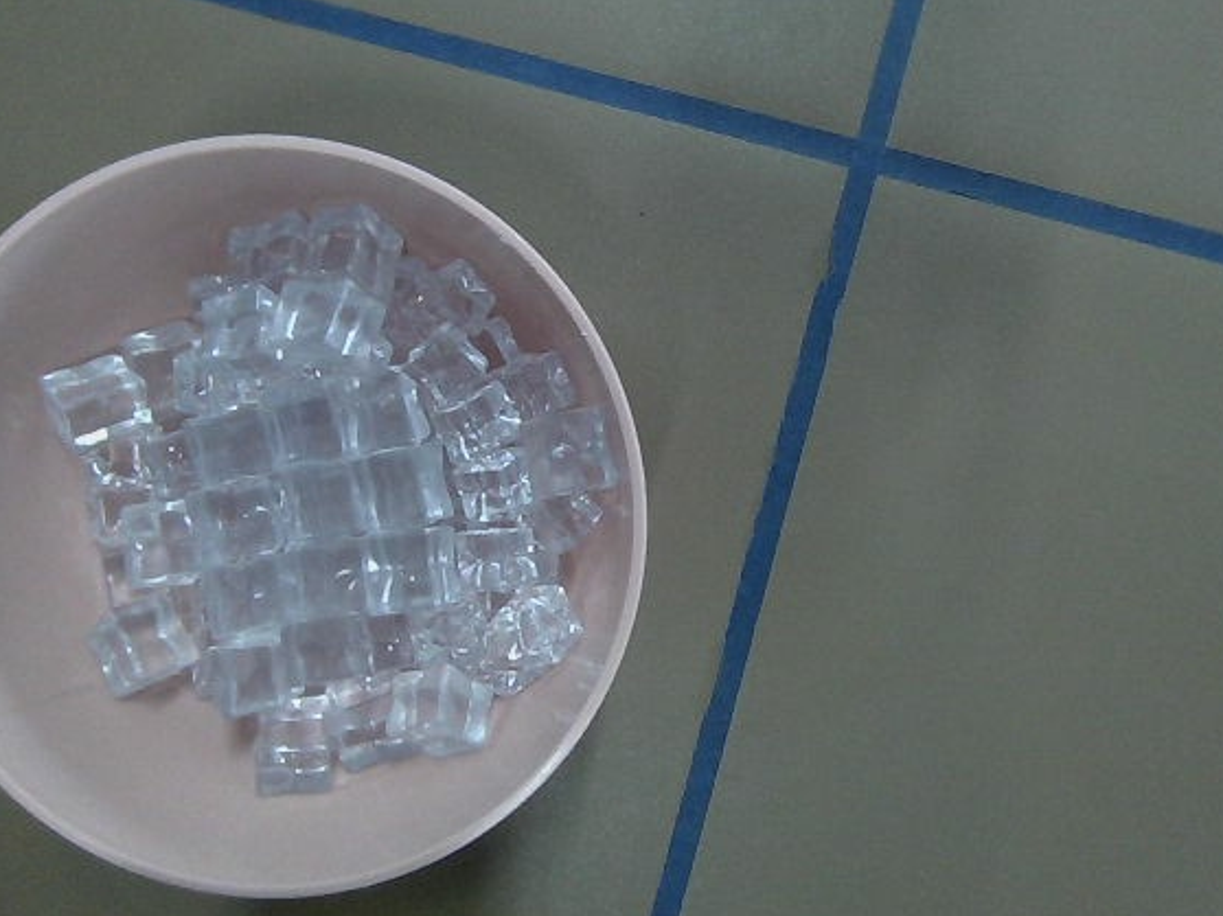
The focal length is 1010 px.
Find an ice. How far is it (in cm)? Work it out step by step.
Position in the image: (95, 395)
Edge pixels: (85, 363), (108, 432)
Size in pixels = √((108 − 85)² + (432 − 363)²) = 73 px
Actual size ≈ 2.2 cm
Depth = focal length × actual size ÷ size in pixels = 1010 × 2.2 ÷ 73 = 30.4 cm
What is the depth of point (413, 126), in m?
0.356
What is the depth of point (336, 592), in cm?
30.3
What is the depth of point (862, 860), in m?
0.366
